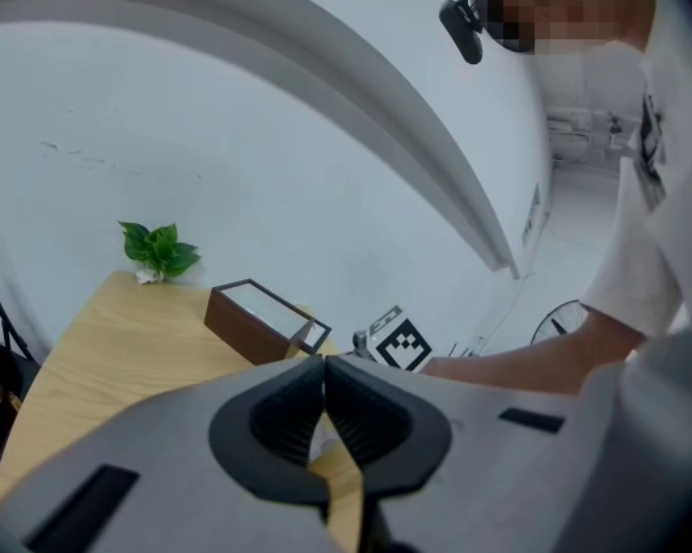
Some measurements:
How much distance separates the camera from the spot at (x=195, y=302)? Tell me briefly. Looks like 42.2 cm.
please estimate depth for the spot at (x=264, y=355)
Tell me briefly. 34.9 cm, roughly.
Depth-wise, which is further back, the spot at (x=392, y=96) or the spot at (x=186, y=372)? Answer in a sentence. My answer is the spot at (x=392, y=96).
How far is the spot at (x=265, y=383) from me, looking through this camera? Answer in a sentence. I'd say 7.3 cm.
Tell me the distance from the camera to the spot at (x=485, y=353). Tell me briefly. Looks like 210.4 cm.
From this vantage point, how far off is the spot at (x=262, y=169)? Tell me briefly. Roughly 44.8 cm.
